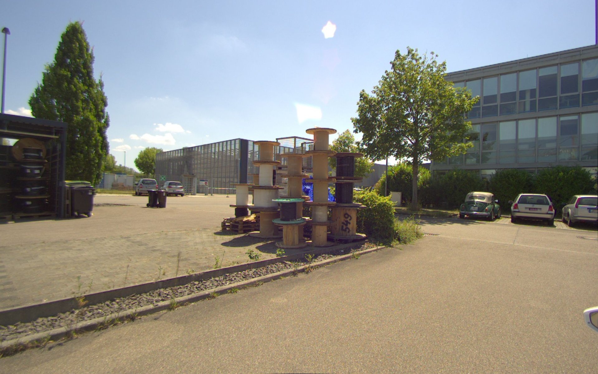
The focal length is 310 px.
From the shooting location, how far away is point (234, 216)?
9166mm

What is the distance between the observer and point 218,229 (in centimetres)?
936

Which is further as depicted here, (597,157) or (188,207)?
(597,157)

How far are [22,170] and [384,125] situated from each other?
690 inches

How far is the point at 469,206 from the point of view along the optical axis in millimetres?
16460

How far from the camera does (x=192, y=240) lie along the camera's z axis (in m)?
7.70

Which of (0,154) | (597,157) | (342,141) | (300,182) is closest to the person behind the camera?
(300,182)

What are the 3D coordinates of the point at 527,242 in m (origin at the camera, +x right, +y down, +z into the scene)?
(6.87, 1.56, 9.29)

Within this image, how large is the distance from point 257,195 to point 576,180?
20.3 m

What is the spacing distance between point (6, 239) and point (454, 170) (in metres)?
24.2

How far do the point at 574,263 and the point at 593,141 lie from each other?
20.9 metres

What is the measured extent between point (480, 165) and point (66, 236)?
26.8 m

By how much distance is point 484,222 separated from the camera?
13944mm

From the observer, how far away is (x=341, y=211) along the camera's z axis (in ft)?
27.0

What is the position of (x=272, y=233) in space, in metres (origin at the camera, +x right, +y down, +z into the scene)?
(-0.83, 1.21, 8.77)

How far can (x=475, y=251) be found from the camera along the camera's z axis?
7499 mm

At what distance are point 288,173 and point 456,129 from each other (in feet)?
52.1

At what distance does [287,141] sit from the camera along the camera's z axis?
9.18m

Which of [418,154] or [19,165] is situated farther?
[418,154]

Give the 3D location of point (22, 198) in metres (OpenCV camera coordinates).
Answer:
(-10.41, 0.33, 11.43)

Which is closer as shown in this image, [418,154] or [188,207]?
[188,207]

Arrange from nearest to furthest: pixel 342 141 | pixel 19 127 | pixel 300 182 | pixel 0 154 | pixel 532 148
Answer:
pixel 300 182
pixel 19 127
pixel 0 154
pixel 532 148
pixel 342 141

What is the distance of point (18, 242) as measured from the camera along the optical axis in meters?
6.73
